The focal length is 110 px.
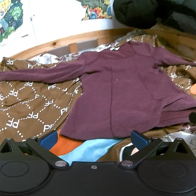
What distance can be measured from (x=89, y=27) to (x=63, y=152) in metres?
0.74

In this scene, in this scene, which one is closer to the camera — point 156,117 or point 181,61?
point 156,117

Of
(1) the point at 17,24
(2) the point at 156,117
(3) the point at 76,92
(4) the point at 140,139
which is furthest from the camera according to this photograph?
(1) the point at 17,24

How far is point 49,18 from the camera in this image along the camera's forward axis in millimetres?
512

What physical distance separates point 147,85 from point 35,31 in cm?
67.3

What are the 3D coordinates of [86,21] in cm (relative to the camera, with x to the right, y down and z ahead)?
(-7.0, -50.7, 62.0)

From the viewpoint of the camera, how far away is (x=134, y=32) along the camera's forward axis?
0.61m

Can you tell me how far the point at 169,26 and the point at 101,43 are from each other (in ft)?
1.47

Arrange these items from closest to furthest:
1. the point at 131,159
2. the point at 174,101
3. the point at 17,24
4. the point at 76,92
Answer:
the point at 131,159
the point at 174,101
the point at 76,92
the point at 17,24

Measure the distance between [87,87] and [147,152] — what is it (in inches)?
13.10

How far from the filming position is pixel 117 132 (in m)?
0.20

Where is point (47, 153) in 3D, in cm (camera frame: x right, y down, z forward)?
(-3.5, 3.8, 6.6)

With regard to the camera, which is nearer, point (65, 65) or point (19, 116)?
point (19, 116)

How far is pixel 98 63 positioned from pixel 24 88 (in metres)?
0.32

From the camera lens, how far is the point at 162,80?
0.36 metres

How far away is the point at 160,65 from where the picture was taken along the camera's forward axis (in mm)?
432

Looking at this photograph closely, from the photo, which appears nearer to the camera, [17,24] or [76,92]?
[76,92]

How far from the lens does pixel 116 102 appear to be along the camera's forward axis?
1.011 feet

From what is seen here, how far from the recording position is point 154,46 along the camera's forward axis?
0.51 metres

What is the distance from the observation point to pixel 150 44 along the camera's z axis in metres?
0.51

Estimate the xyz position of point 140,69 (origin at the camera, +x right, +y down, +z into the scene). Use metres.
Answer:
(0.183, -0.126, 0.453)

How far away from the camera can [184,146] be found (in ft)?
0.22

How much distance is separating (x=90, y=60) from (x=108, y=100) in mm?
271
